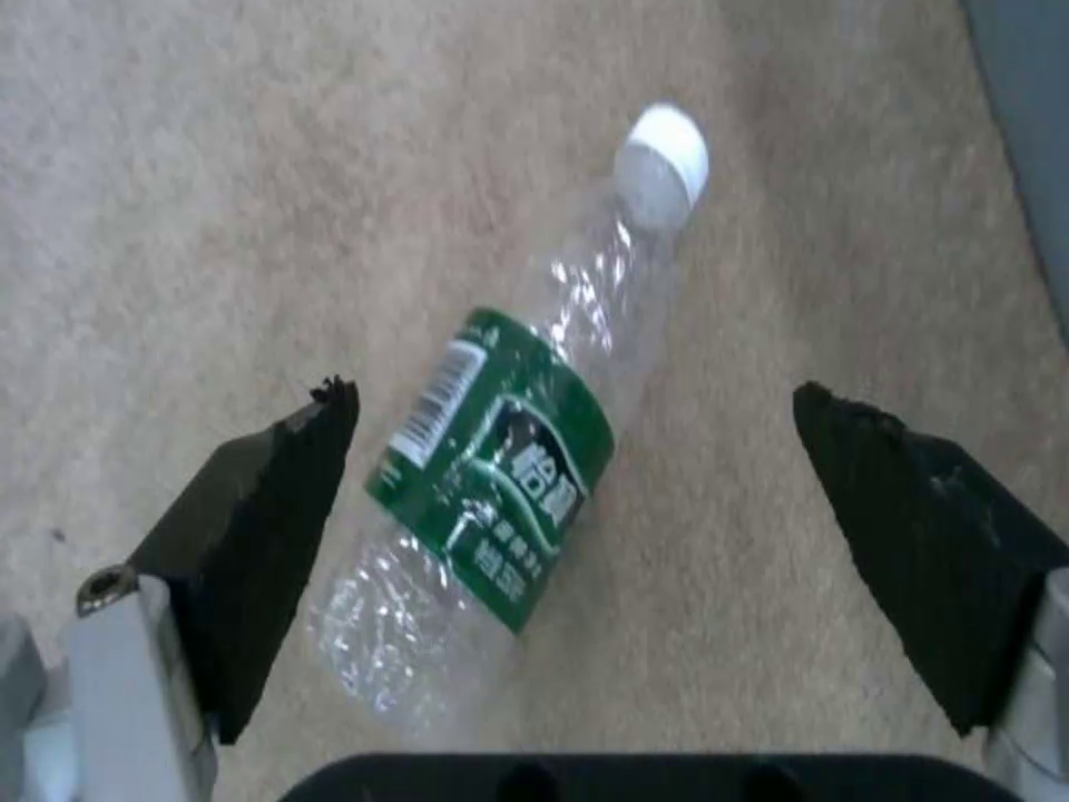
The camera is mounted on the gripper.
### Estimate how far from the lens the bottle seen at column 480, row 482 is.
~14.2 cm.

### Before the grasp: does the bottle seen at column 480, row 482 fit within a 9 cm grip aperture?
Yes.

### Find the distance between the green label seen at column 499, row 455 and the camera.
~14.4 cm.

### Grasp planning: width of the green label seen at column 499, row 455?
~5.2 cm.

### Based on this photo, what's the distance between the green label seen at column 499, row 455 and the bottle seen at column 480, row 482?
~0.7 cm.

